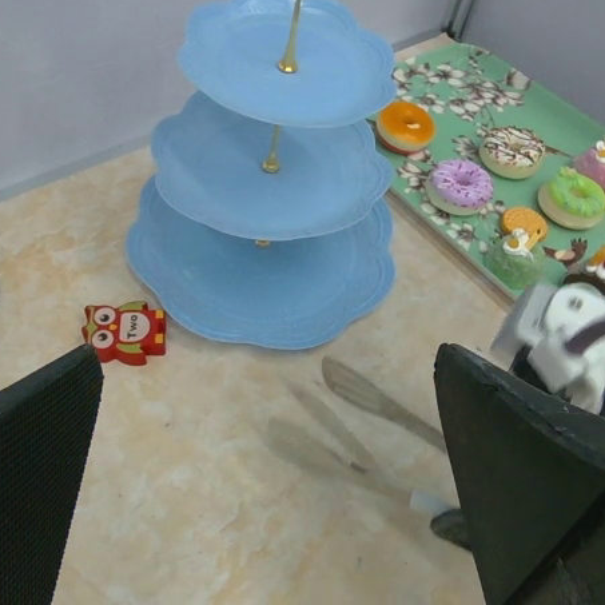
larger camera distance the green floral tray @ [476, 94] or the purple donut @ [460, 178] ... the green floral tray
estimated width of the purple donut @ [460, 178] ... 6.3 cm
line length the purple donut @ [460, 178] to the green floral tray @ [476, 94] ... 21.1 cm
